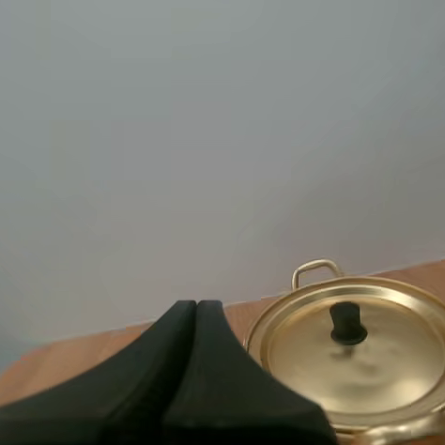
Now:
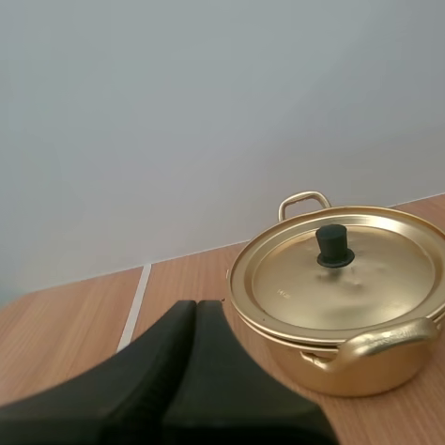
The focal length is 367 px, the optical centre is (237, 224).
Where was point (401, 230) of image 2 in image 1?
[412, 305]
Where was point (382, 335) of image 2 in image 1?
[398, 429]
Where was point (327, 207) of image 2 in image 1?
[339, 276]
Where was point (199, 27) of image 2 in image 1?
[220, 104]
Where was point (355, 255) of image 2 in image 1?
[368, 333]
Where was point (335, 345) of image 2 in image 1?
[351, 432]
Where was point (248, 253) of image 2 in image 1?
[263, 322]
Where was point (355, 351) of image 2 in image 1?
[372, 444]
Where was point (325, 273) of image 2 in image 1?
[339, 351]
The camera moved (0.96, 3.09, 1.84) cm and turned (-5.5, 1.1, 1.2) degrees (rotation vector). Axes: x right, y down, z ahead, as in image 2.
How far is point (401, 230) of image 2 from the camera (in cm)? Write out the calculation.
In image 1: (412, 305)
Lens distortion: small
With the camera's turn undone = (412, 305) rotated by (5.5, -1.1, -1.2) degrees = (402, 265)
Shift in y = 265 - 230 = 35 px
Pixels from centre = 265 - 224 = 41 px
Depth = (focal length * move down - pixels from centre * move ahead) / shift = (367 * 3.09 - 41 * 1.84) / 35 = (1134.03 - 75.44) / 35 = 1058.59 / 35 = 30.2 cm
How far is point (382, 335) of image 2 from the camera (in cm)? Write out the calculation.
In image 1: (398, 429)
Lens distortion: small
With the camera's turn undone = (398, 429) rotated by (5.5, -1.1, -1.2) degrees = (386, 381)
Shift in y = 381 - 335 = 46 px
Pixels from centre = 381 - 224 = 157 px
Depth = (focal length * move down - pixels from centre * move ahead) / shift = (367 * 3.09 - 157 * 1.84) / 46 = (1134.03 - 288.88) / 46 = 845.15 / 46 = 18.4 cm
